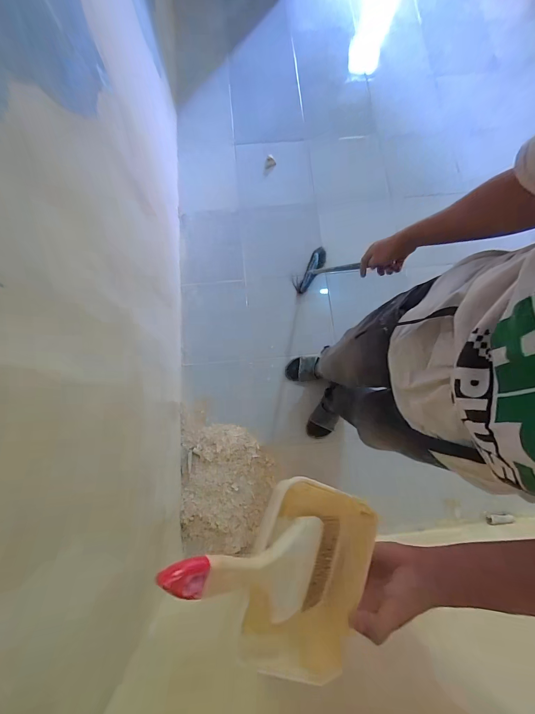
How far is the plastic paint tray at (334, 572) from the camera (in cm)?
30.0
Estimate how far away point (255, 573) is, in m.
0.258
